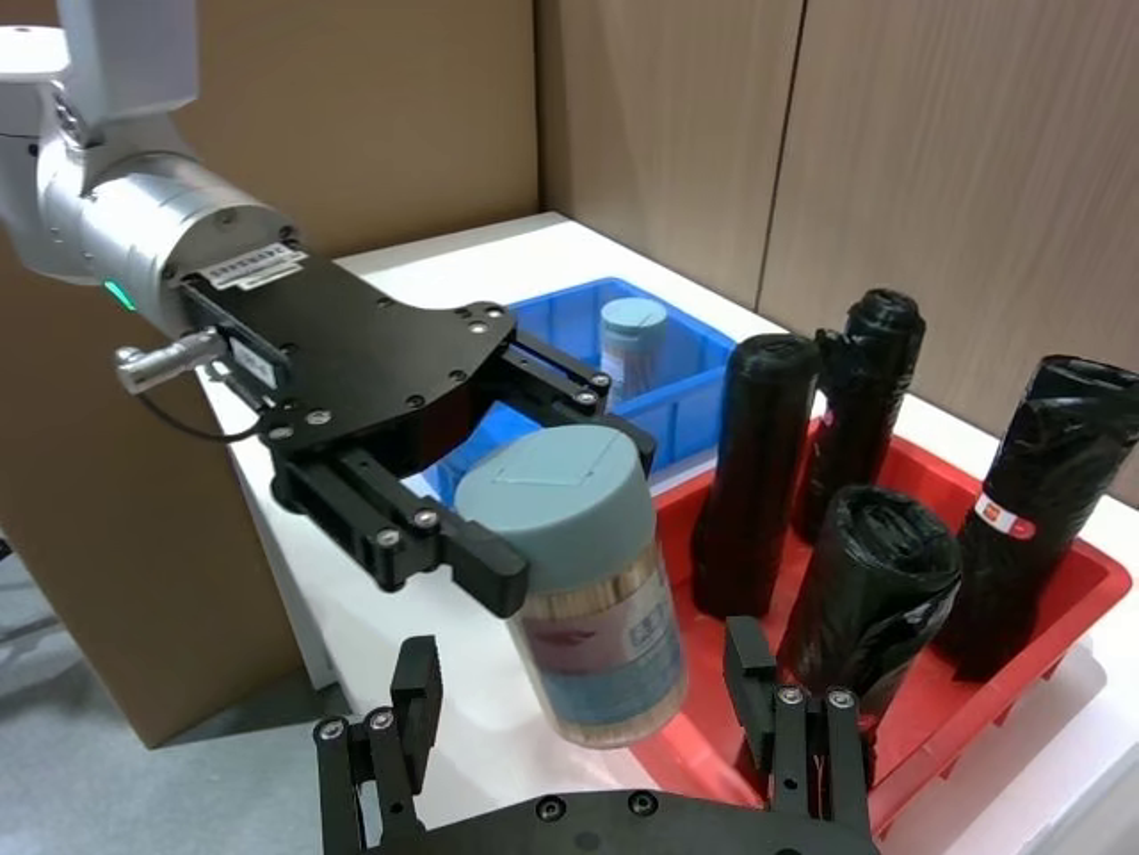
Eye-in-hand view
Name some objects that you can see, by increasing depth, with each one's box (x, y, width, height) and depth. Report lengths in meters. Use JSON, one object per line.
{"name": "black plastic bag roll", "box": [778, 486, 183, 246], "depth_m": 0.212}
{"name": "black plastic bag roll", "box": [936, 356, 203, 324], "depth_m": 0.294}
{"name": "black plastic bag roll", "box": [691, 335, 128, 283], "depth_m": 0.309}
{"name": "red plastic tray", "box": [634, 438, 498, 396], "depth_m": 0.345}
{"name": "black plastic bag roll", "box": [794, 289, 131, 254], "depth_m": 0.369}
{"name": "blue plastic basket", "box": [424, 278, 309, 228], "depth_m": 0.481}

